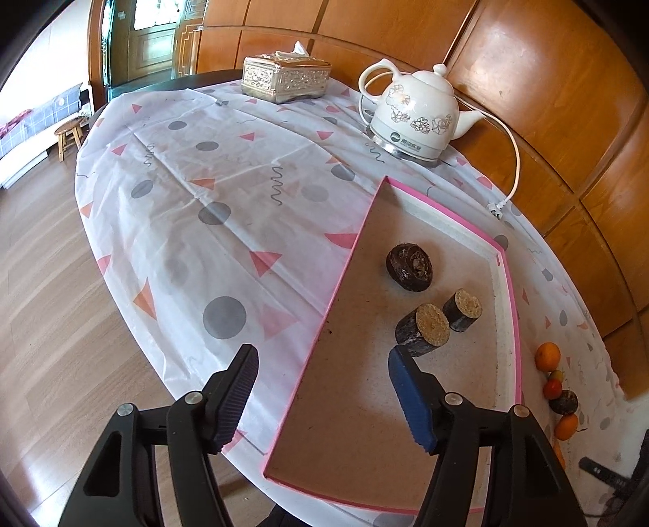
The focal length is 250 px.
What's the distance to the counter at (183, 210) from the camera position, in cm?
around 19.3 cm
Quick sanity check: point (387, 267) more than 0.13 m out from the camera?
yes
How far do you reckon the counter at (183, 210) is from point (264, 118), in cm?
around 25.1 cm
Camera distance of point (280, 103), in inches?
around 15.8 in
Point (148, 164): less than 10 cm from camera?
no
